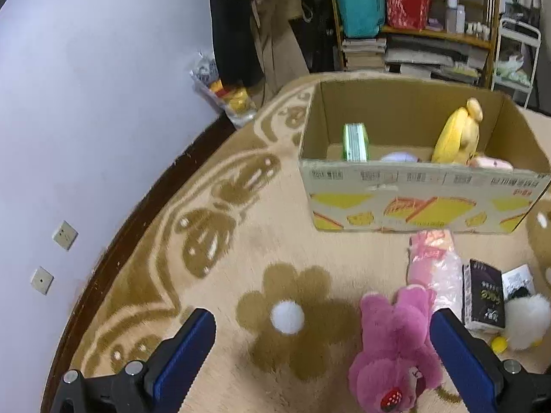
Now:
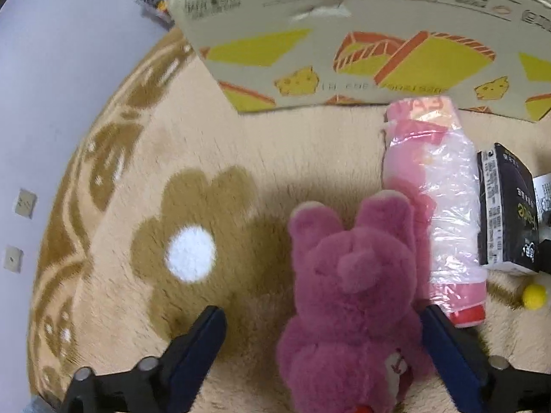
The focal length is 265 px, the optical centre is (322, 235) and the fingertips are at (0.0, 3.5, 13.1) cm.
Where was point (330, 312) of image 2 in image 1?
[382, 343]
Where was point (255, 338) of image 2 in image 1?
[330, 367]
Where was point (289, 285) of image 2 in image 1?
[353, 336]
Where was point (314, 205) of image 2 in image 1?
[374, 293]
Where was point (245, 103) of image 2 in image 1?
[324, 225]
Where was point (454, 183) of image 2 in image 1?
[448, 281]
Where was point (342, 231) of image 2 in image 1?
[390, 305]
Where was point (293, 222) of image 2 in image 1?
[362, 302]
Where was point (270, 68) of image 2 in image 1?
[347, 210]
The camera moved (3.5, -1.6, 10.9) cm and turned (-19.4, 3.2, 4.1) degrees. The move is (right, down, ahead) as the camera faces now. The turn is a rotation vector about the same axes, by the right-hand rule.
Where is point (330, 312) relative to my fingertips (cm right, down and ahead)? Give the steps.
Same point in image 1: (382, 343)
Lens distortion: too large to triangulate
Depth ≈ 9.8 cm
Right of the camera = (x − centre x) × depth / focal length = (330 − 322) × 9.8 / 265 = 0.3 cm
Down from the camera = (y − centre y) × depth / focal length = (312 − 235) × 9.8 / 265 = 2.8 cm
From the fingertips = (right, down, depth) − fingertips = (0.3, 2.8, 9.8) − (0.0, 3.5, 13.1) = (0.3, -0.7, -3.3) cm
If I closed now, would that point be between the fingertips? maybe
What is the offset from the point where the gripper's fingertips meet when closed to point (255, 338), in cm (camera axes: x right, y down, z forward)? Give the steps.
Same point in image 1: (330, 367)
Lens distortion: too large to triangulate
Depth ≈ 13.1 cm
Right of the camera ≈ -3.6 cm
Down from the camera ≈ 5.5 cm
From the fingertips = (right, down, depth) − fingertips = (-3.6, 5.5, 13.1) − (0.0, 3.5, 13.1) = (-3.6, 2.0, 0.0) cm
If I closed now, would that point be between the fingertips? no
